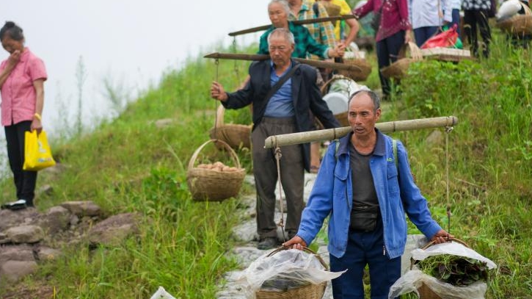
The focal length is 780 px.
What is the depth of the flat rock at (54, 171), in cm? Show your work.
Edges: (42, 178), (69, 166)
True size: about 38.7 cm
Size in pixels = sqrt((69 - 42)^2 + (178 - 166)^2) = 30 px
Distance from the camera = focal length * true size / size in pixels = 780 * 38.7 / 30 = 1006.2 cm
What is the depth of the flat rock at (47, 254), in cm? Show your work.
Edges: (36, 254), (61, 252)
True size: about 25.0 cm
Size in pixels = sqrt((61 - 36)^2 + (254 - 252)^2) = 25 px
Distance from the camera = focal length * true size / size in pixels = 780 * 25.0 / 25 = 780.0 cm
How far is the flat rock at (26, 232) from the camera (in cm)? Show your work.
Edges: (5, 233), (44, 233)
True size: about 38.9 cm
Size in pixels = 44 - 5 = 39 px
Distance from the camera = focal length * true size / size in pixels = 780 * 38.9 / 39 = 778.0 cm
